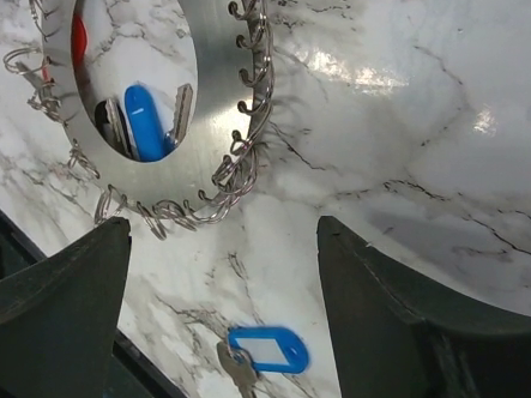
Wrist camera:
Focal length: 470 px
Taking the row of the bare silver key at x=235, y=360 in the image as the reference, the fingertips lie above it.
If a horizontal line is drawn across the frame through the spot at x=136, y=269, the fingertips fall above it.
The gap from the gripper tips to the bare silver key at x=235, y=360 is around 11 centimetres.
